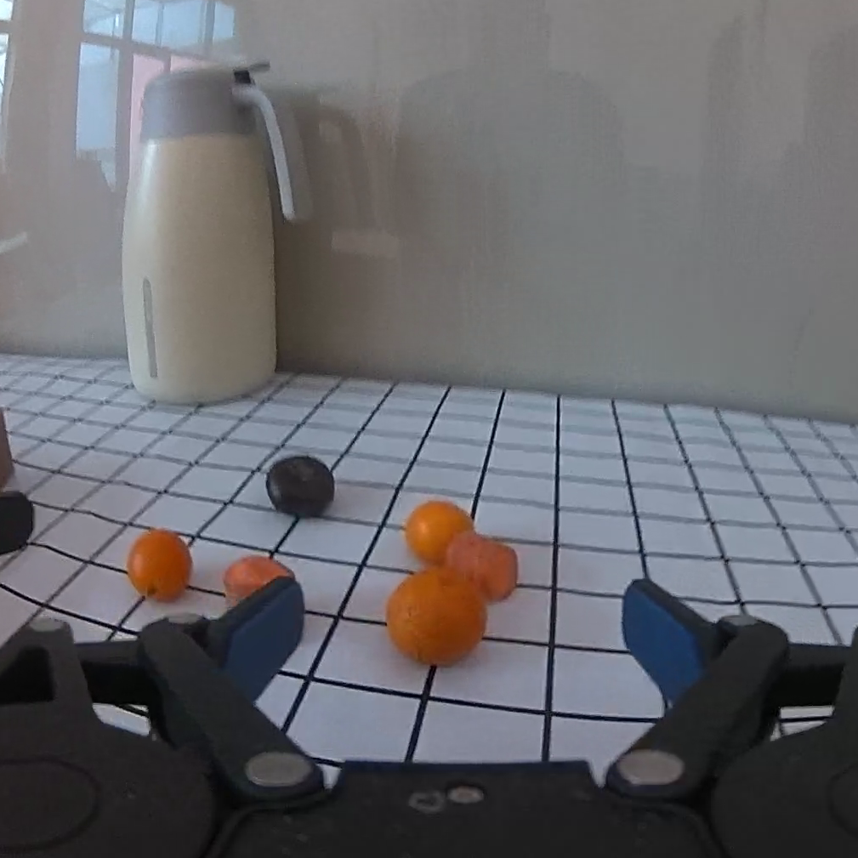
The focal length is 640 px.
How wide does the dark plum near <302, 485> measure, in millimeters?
About 39 millimeters across.
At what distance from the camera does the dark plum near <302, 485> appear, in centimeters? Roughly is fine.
It's roughly 34 centimeters from the lens.
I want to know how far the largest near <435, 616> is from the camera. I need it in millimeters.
Close to 236 millimeters.
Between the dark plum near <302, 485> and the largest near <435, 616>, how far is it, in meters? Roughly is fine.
~0.14 meters
